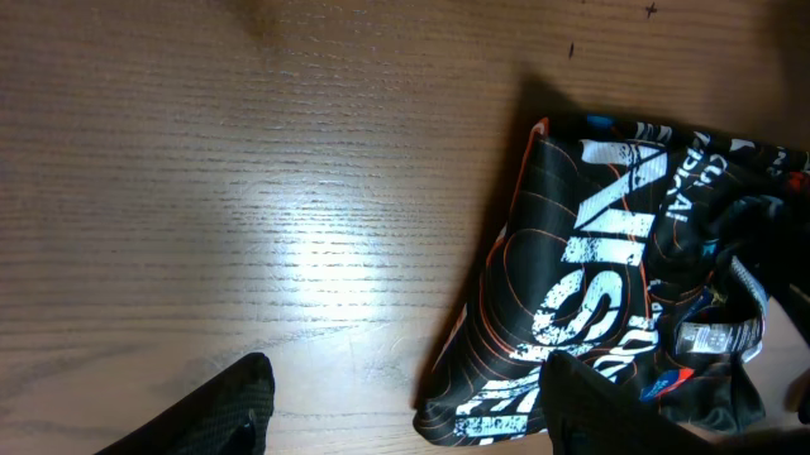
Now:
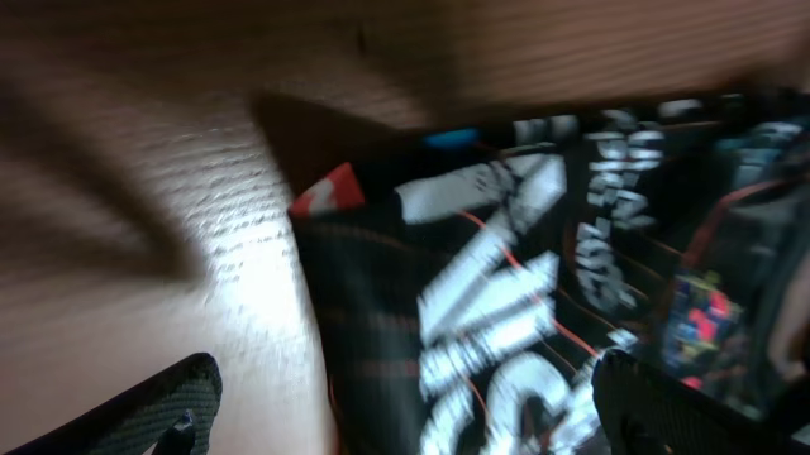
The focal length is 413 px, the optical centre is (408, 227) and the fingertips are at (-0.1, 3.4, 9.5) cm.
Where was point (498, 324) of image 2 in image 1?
[605, 241]
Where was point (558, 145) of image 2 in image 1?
[666, 147]
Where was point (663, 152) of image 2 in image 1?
[722, 172]
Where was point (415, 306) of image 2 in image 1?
[578, 207]
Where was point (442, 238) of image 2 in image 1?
[597, 175]
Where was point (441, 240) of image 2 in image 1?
[596, 176]
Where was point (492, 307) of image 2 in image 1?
[607, 229]
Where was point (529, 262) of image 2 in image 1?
[634, 212]
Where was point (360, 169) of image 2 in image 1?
[551, 123]
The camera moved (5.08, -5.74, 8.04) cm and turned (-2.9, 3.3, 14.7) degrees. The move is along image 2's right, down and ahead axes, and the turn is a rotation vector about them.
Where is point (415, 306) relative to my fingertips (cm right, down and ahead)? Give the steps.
Same point in image 1: (578, 207)
Lens distortion: small
Corrected for the turn = (578, 207) rotated by (2.9, -3.3, -14.7) degrees = (539, 148)
Parallax in y = 148 − 306 = -158 px
Pixels from centre = 148 − 227 = -79 px
Depth = (focal length × move down − pixels from centre × move ahead) / parallax = (413 × (-5.74) − (-79) × 8.04) / (-158) = (-2370.62 − (-635.16)) / (-158) = -1735.46 / (-158) = 11.0 cm
Right of the camera = (x − centre x) × depth / focal length = (415 − 408) × 11.0 / 413 = 0.2 cm
Down from the camera = (y − centre y) × depth / focal length = (306 − 227) × 11.0 / 413 = 2.1 cm
Offset = (right, down, depth) − fingertips = (0.2, 2.1, 11.0) − (-0.1, 3.4, 9.5) = (0.3, -1.3, 1.5) cm
Between the fingers? no
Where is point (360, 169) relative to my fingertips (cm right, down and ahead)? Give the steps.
Same point in image 1: (551, 123)
Lens distortion: small
Corrected for the turn = (551, 123) rotated by (2.9, -3.3, -14.7) degrees = (494, 72)
Parallax in x = 494 − 360 = 134 px
Pixels from centre = 494 − 408 = 86 px
Depth = (focal length × move right − pixels from centre × move ahead) / parallax = (413 × 5.08 − 86 × 8.04) / 134 = (2098.04 − 691.44) / 134 = 1406.6 / 134 = 10.5 cm
Right of the camera = (x − centre x) × depth / focal length = (360 − 408) × 10.5 / 413 = -1.2 cm
Down from the camera = (y − centre y) × depth / focal length = (169 − 227) × 10.5 / 413 = -1.5 cm
Offset = (right, down, depth) − fingertips = (-1.2, -1.5, 10.5) − (-0.1, 3.4, 9.5) = (-1.1, -4.9, 1.0) cm
Between the fingers? no
